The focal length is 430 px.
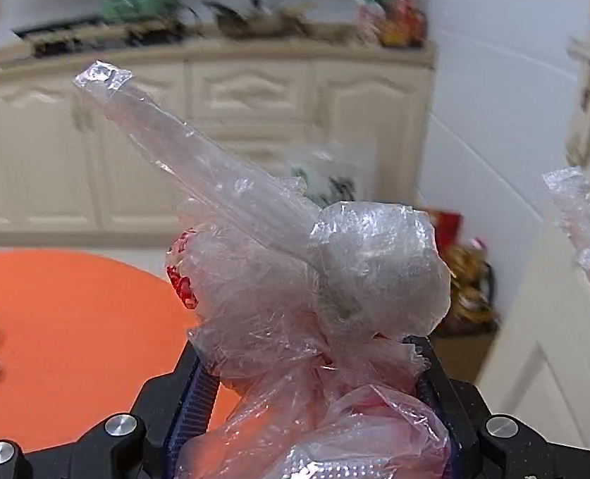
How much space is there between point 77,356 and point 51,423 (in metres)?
0.066

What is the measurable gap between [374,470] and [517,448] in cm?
2.7

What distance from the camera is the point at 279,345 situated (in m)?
0.098

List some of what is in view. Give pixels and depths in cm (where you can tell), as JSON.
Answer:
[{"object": "round orange table", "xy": [60, 335], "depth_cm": 32.2}, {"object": "crumpled clear plastic bag", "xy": [307, 335]}]

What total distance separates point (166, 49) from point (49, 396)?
1.254 metres

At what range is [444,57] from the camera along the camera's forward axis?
1.212 metres

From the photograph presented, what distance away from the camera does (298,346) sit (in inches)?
3.84

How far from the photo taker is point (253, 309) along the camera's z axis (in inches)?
3.85

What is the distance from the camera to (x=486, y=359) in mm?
848

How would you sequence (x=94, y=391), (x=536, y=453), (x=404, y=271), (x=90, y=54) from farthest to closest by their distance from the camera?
(x=90, y=54) → (x=94, y=391) → (x=404, y=271) → (x=536, y=453)

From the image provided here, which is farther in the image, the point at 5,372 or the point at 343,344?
the point at 5,372

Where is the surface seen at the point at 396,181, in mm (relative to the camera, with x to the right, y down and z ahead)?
(344, -195, 1452)

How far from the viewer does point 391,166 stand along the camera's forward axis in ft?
4.676

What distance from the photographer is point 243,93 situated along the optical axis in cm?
134.2

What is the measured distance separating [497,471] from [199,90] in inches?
55.97

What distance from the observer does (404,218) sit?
9.9 cm

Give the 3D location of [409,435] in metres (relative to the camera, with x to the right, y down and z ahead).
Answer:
(0.022, 0.039, 0.077)

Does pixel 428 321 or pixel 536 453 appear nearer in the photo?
pixel 536 453
